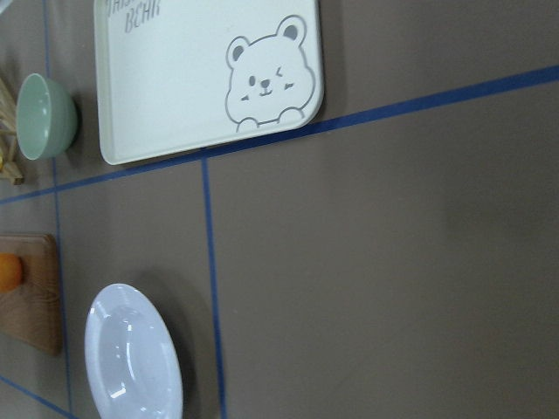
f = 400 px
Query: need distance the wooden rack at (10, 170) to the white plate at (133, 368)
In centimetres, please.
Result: That's roughly 51.6 cm.
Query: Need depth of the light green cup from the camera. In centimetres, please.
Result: Roughly 67.9 cm from the viewpoint.
